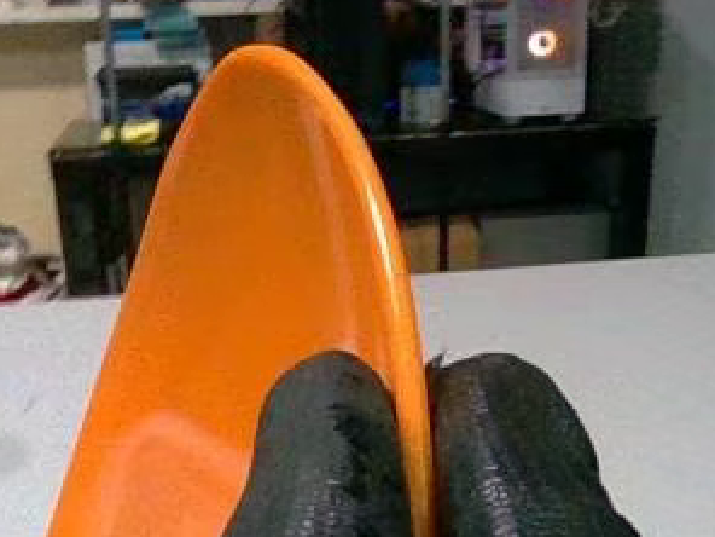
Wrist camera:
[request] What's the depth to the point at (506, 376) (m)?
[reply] about 0.087 metres
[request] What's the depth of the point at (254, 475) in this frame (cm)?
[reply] about 7.5 centimetres
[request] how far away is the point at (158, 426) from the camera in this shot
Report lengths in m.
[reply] about 0.204 metres
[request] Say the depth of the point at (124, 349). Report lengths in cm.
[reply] about 20.9 centimetres
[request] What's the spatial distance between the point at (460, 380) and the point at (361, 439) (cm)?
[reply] about 1.7 centimetres
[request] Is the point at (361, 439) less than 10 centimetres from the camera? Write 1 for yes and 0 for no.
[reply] 1
